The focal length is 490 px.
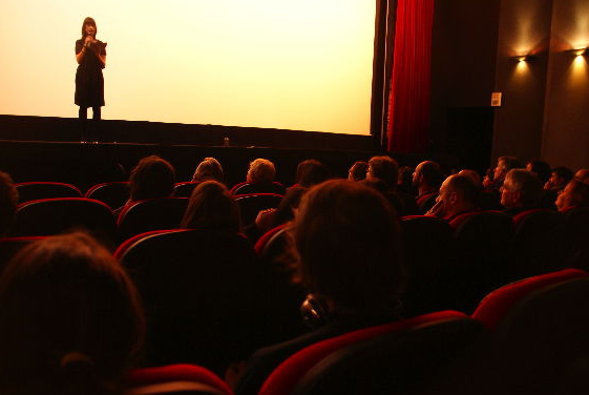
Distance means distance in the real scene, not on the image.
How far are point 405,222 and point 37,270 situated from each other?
151 centimetres

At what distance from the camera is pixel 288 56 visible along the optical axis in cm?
820

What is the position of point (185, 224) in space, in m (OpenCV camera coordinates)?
(-0.43, 0.10, 1.92)

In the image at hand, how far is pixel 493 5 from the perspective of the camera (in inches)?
338

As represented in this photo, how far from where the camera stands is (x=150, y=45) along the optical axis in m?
7.05

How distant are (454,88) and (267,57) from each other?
12.8ft

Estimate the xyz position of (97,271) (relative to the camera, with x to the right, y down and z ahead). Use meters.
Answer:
(-0.28, 0.10, 0.69)

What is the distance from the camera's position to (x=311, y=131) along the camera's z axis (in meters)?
8.62

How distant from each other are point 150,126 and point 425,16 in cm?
544

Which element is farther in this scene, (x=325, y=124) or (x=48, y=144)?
(x=325, y=124)

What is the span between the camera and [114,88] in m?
6.91

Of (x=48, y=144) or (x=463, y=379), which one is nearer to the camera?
(x=463, y=379)

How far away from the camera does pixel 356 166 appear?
14.5ft

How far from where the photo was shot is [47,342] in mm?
640

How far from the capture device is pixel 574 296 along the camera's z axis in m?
1.01

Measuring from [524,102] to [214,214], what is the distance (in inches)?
305

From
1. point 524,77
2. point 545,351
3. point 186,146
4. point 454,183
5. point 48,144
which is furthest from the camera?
point 524,77

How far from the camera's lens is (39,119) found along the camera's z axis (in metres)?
6.35

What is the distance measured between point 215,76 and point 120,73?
1448 mm

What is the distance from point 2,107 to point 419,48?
6856mm

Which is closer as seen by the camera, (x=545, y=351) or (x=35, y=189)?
(x=545, y=351)

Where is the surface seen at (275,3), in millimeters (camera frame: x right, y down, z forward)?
(-305, -3132, 7913)

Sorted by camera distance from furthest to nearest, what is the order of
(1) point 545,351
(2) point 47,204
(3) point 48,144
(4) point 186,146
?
(4) point 186,146, (3) point 48,144, (2) point 47,204, (1) point 545,351
